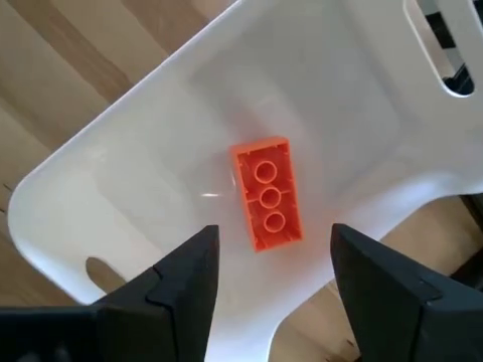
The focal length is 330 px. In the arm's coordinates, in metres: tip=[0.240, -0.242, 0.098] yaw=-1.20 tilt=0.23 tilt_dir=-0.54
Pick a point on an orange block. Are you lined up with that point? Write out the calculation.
Orange block: at (263, 164)
Where the gripper would land: (240, 182)
Offset right in the picture: about 0.013 m
Offset up in the picture: about 0.010 m
Picture right, in the arm's axes = (cos(yaw), sin(yaw)) = (cos(-1.20), sin(-1.20)) = (0.362, -0.932)
Picture up, in the arm's axes = (-sin(yaw), cos(yaw)) = (0.932, 0.362)
Move = offset right * picture right + offset up * picture up = 0.013 * (0.362, -0.932) + 0.010 * (0.932, 0.362) = (0.014, -0.008) m
Goal = tip + move = (0.240, -0.242) + (0.014, -0.008) = (0.254, -0.250) m
Distance to move = sqrt(0.014^2 + (-0.008)^2) = 0.016 m
Lined up (within 0.02 m)? 0.016 < 0.02, so yes
